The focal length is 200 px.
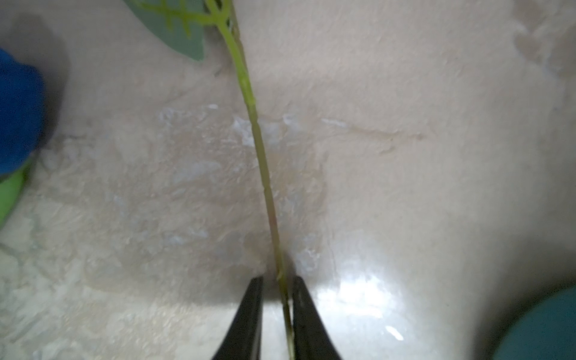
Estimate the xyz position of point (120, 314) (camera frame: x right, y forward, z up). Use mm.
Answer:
(-78, 101, -66)

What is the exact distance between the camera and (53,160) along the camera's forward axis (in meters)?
0.09

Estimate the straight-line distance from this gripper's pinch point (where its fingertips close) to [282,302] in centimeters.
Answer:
0.9

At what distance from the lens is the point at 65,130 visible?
0.09 metres

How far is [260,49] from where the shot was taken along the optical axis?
0.09m

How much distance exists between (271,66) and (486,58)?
89mm

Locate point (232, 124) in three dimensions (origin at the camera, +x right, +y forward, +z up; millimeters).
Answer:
(-19, 89, 21)

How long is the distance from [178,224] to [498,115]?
5.84 inches

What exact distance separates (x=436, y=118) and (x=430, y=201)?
3.4 cm

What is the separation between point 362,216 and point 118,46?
0.13m

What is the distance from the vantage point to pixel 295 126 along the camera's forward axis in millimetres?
88

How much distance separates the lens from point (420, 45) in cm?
8.3

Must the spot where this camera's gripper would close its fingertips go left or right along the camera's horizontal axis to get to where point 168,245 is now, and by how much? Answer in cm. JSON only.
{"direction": "left", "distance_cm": 5.1}

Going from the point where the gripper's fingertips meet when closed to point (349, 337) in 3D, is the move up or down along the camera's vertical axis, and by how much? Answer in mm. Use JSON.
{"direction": "down", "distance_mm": 25}

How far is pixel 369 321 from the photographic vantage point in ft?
0.32

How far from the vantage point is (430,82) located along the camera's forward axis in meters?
0.09

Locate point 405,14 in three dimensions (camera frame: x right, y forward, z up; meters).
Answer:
(0.053, 0.082, 0.061)

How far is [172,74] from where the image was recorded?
87mm

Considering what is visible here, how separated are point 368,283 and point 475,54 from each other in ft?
0.34

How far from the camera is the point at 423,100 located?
86 millimetres

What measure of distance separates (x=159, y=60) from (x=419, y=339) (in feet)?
0.56

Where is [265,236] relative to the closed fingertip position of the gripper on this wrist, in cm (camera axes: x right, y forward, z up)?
(-0.5, 0.0, 2.4)
